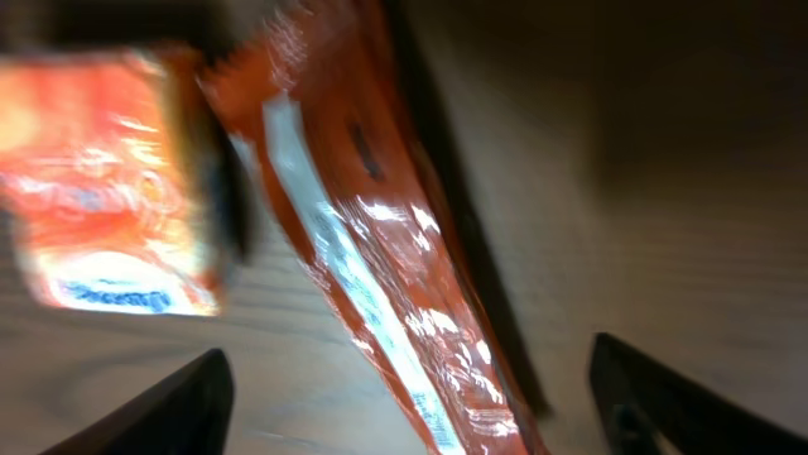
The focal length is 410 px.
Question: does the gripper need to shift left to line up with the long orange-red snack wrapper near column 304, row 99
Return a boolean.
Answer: true

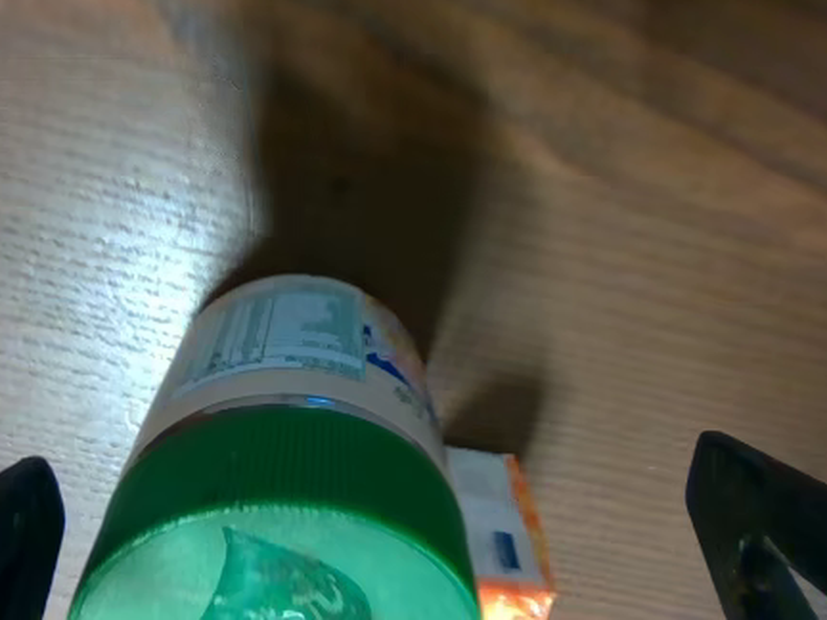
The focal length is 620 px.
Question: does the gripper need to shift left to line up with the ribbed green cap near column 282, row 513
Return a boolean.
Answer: true

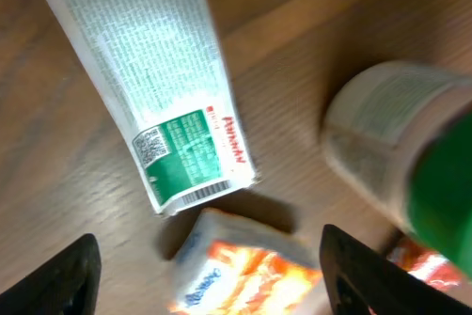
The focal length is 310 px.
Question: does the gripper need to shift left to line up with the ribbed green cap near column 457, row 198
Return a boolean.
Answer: false

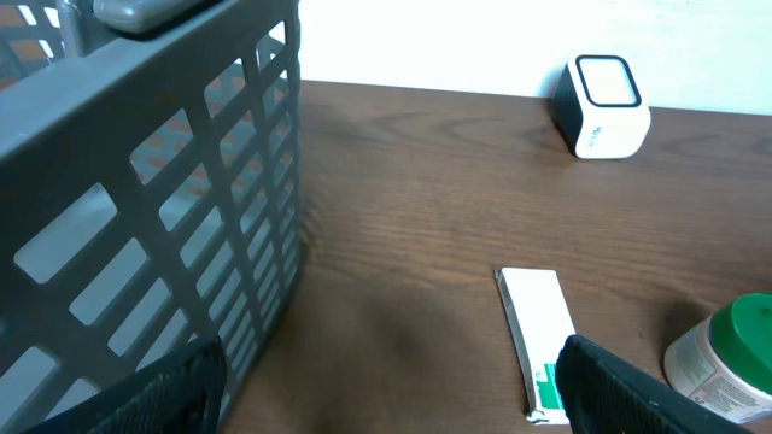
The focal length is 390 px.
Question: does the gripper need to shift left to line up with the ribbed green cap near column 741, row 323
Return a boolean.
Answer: false

